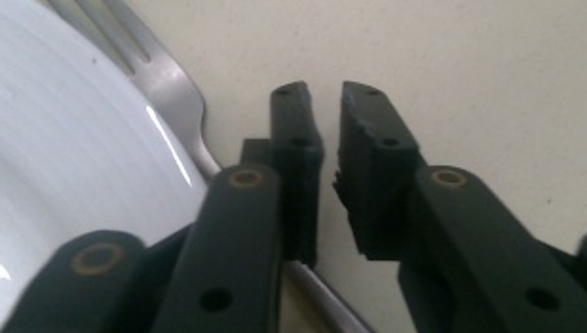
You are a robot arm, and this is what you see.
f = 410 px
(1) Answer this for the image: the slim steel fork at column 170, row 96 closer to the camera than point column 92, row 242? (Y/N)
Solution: N
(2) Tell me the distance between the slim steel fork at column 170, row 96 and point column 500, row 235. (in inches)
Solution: About 3.6 inches
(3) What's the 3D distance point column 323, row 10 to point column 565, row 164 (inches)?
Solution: About 3.6 inches
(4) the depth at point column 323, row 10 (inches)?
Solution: About 4.9 inches
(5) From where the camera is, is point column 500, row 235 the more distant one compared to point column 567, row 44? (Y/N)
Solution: N
